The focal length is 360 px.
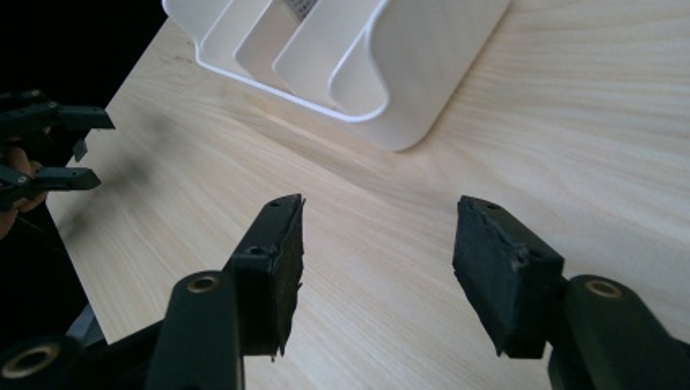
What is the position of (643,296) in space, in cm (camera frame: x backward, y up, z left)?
(-13.7, -4.0, -11.7)

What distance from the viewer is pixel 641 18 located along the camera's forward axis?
176 millimetres

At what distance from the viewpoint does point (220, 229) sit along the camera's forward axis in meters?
0.279

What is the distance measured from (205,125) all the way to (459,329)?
0.298 metres

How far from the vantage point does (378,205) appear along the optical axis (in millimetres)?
213

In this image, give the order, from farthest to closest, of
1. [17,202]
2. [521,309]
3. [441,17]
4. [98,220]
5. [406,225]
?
[98,220], [17,202], [406,225], [441,17], [521,309]

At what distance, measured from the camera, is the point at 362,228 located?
0.213m

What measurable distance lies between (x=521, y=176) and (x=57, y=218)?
1.778 ft

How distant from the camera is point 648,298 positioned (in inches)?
5.35

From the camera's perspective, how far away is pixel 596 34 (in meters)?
0.184

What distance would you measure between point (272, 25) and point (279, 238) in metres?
0.220

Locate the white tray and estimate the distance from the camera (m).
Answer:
(407, 98), 0.177 m

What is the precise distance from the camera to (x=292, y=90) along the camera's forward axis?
0.225 metres

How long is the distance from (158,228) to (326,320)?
208 mm

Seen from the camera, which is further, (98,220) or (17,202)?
(98,220)

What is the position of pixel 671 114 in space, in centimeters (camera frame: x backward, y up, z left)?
(-15.4, 3.5, -14.3)

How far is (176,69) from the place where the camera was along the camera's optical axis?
0.440 meters
